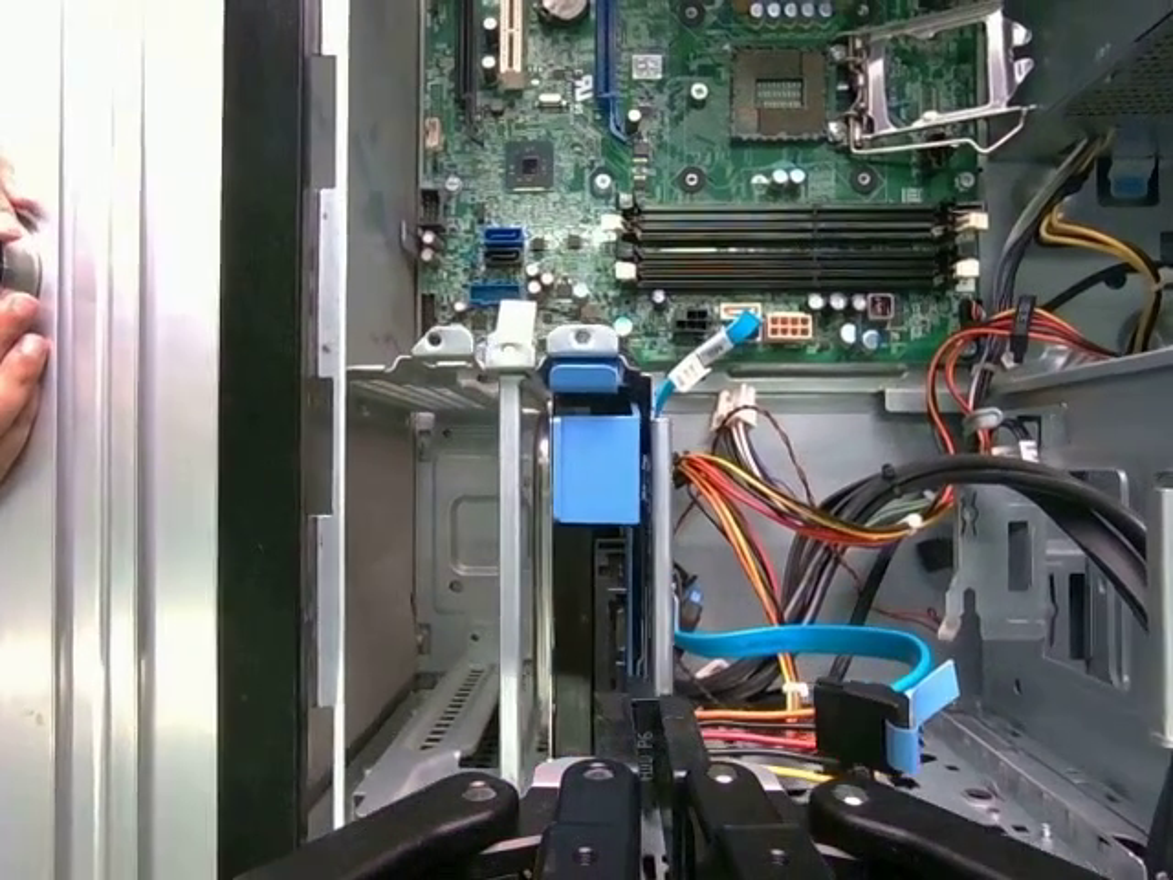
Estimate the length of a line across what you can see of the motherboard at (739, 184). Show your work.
Actual span ≈ 24.4 cm
Opposite edges: (422, 184), (979, 184)
Span in the image = 979 - 422 = 557 px
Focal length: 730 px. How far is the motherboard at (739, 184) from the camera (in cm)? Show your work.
Distance from the camera = focal length · actual span / span in the image = 730 · 24.4 / 557 = 32.0 cm
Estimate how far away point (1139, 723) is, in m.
0.222
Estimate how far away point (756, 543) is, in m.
0.275
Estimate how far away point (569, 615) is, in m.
0.180
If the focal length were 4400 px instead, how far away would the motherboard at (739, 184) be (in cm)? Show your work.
Distance from the camera = focal length · actual span / span in the image = 4400 · 24.4 / 557 = 192.7 cm
